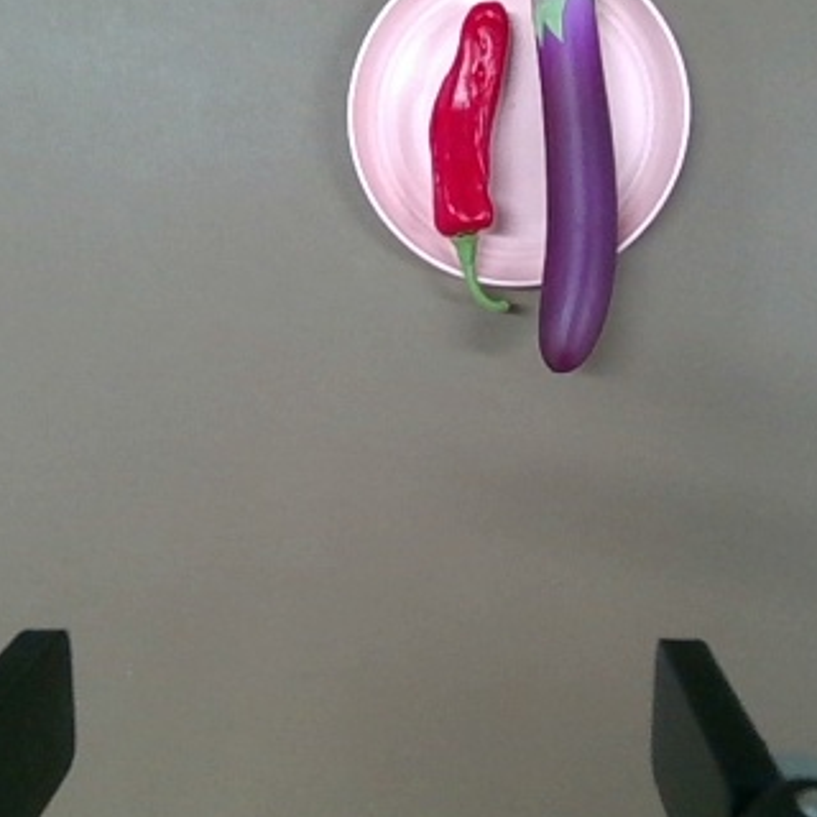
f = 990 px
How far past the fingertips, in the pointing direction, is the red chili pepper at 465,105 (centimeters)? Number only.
41.2
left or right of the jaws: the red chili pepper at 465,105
right
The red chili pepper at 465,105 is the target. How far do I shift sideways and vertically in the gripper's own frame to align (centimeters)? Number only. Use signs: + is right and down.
[3.2, -15.0]
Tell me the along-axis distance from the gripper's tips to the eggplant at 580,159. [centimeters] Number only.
39.0
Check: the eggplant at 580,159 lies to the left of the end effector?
No.
